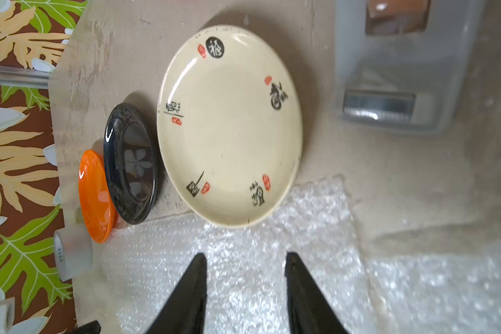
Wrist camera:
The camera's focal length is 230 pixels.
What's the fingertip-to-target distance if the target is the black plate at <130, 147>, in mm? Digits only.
272
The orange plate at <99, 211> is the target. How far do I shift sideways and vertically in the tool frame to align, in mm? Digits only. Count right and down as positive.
-257, 203
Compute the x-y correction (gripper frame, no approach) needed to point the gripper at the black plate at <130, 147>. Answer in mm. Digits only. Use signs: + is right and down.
-157, 66
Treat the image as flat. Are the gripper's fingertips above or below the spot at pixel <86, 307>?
above
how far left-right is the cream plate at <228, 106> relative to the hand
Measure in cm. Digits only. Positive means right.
-1.5
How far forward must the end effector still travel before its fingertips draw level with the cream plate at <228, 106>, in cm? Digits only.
12.9
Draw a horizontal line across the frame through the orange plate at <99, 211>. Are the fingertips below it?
yes
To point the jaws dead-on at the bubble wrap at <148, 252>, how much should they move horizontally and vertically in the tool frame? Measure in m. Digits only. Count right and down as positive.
-0.133, 0.188
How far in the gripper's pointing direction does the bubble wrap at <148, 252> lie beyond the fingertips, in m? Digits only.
0.153
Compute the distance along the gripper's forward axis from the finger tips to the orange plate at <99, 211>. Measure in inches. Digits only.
9.5
